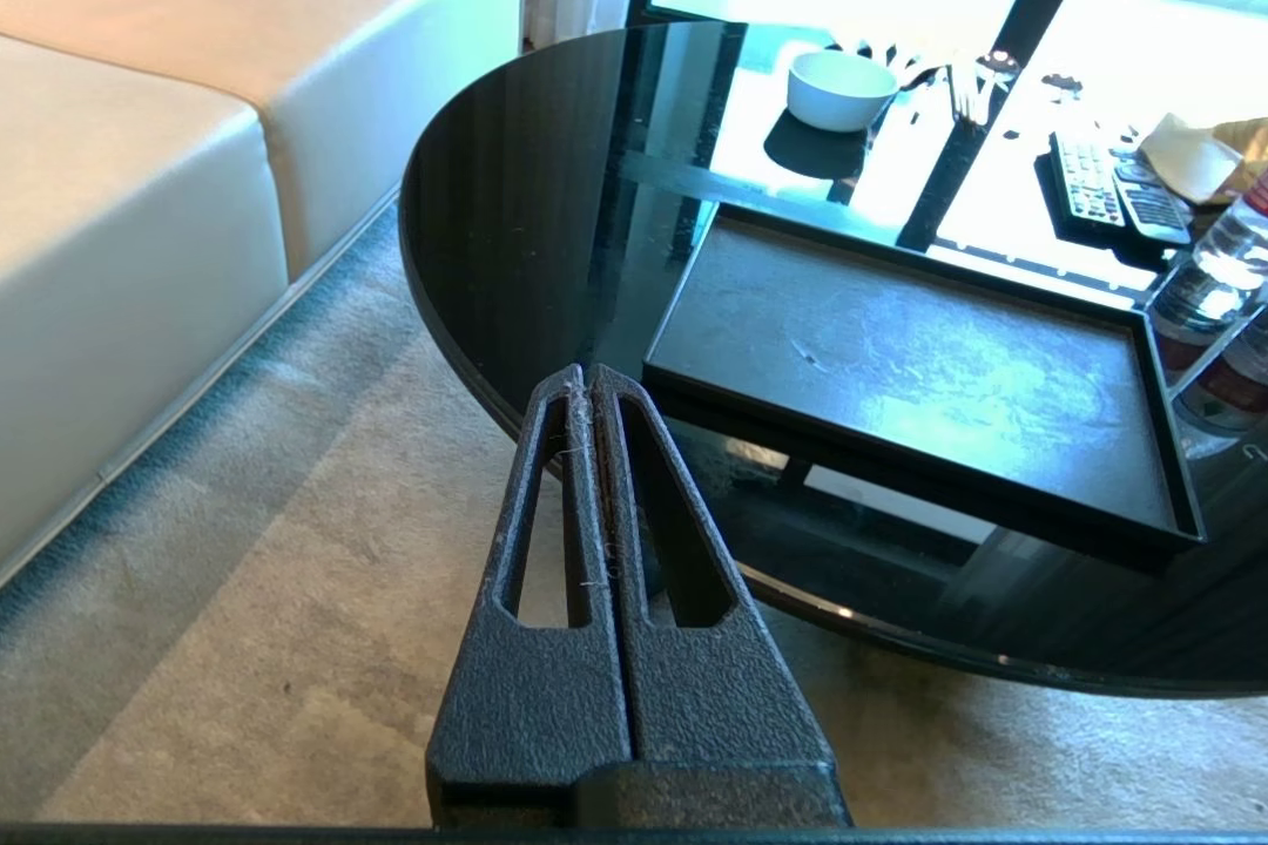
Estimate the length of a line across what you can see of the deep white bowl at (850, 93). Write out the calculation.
Physical span ≈ 10.5 cm
Endpoints: (787, 82), (888, 100)
Apparent span = √((888 − 787)² + (100 − 82)²) = 103 px
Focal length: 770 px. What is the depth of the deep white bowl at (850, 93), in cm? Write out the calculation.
Distance from the camera = focal length × physical span ÷ apparent span = 770 × 10.5 ÷ 103 = 78.5 cm
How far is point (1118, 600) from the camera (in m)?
0.43
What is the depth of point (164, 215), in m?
0.78
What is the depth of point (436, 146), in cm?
74.5
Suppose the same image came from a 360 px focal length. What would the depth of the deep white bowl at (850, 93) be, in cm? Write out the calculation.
Distance from the camera = focal length × physical span ÷ apparent span = 360 × 10.5 ÷ 103 = 36.7 cm
